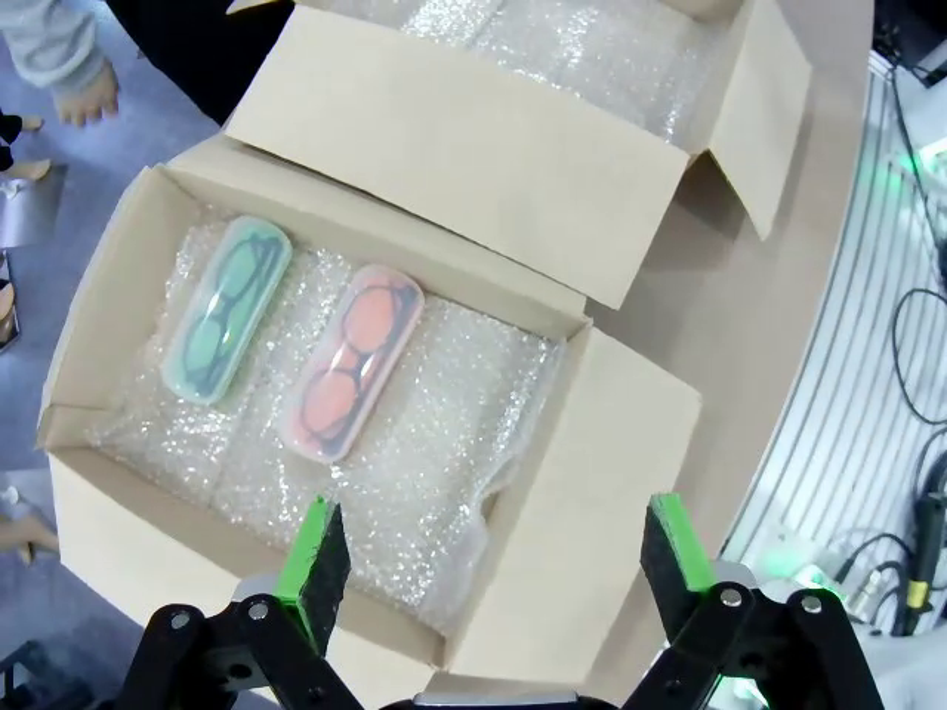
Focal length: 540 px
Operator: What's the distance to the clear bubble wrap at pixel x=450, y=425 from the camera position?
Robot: 42.5 cm
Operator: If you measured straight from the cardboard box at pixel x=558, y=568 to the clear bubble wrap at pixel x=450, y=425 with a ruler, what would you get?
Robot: 14.4 cm
